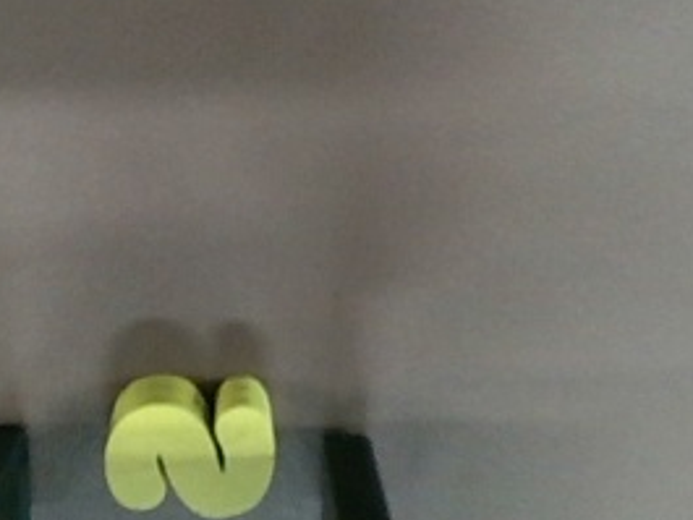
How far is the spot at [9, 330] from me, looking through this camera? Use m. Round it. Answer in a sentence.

Along the camera's viewing axis, the spot at [9, 330] is 0.15 m out.

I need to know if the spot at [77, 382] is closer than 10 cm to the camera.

no

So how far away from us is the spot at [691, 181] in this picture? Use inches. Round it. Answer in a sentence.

In this image, the depth of the spot at [691, 181] is roughly 6 in.

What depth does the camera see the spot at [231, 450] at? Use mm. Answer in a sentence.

The range from the camera to the spot at [231, 450] is 150 mm.

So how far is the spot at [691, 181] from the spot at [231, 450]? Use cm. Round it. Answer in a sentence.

The distance of the spot at [691, 181] from the spot at [231, 450] is about 8 cm.

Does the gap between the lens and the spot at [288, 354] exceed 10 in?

no

